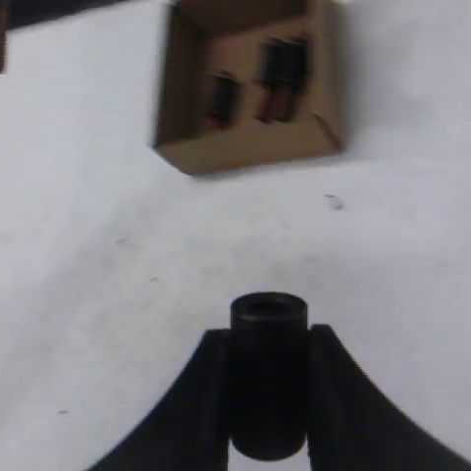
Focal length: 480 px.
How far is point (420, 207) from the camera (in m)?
0.340
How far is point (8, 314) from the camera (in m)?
0.549
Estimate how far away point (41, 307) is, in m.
0.520
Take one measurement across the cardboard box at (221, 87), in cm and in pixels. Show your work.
Real size ~ 15.3 cm
Opposite edges: (161, 87), (334, 87)
Size in the image = 334 - 161 = 173 px
